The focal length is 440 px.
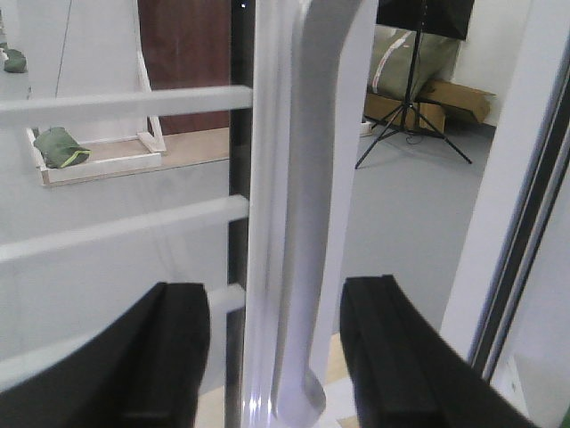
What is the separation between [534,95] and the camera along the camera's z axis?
447 millimetres

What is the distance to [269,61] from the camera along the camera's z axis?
233 mm

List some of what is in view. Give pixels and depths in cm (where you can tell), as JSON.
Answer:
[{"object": "handle", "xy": [312, 224], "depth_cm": 22.3}, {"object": "tripod", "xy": [410, 107]}]

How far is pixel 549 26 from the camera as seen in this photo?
42.2 cm

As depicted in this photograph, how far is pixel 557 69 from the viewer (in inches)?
16.70

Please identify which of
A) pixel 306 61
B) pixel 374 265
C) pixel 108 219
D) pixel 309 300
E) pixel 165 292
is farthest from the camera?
pixel 374 265

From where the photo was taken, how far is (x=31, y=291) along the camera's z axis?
230 mm

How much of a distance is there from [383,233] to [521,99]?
1.64 m

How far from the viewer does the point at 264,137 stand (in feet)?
0.83

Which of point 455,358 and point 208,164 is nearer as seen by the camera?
point 455,358

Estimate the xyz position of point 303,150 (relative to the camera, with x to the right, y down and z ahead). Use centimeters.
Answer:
(1.4, -2.2, 21.6)

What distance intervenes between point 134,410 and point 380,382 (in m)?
0.04

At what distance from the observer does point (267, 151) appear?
25.7cm

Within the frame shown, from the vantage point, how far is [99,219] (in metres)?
0.24

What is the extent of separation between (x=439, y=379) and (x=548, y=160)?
1.503 feet

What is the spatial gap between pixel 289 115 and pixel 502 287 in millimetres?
406

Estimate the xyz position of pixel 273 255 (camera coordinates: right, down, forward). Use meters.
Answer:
(-0.001, 0.045, 0.330)

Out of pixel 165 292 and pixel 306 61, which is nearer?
pixel 165 292
